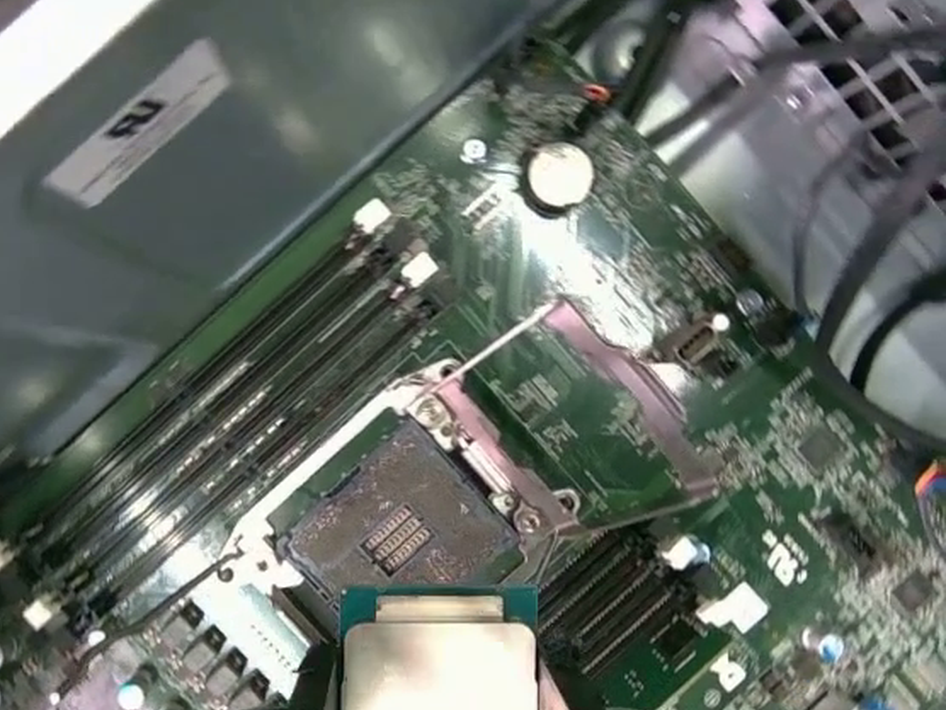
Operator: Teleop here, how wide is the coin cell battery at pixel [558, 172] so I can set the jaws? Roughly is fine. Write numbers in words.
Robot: Twenty-three millimetres.
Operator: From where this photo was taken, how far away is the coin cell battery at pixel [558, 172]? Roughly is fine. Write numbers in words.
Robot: Two hundred seven millimetres.
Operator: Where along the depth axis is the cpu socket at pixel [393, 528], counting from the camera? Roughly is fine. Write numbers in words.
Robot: Two hundred thirteen millimetres.
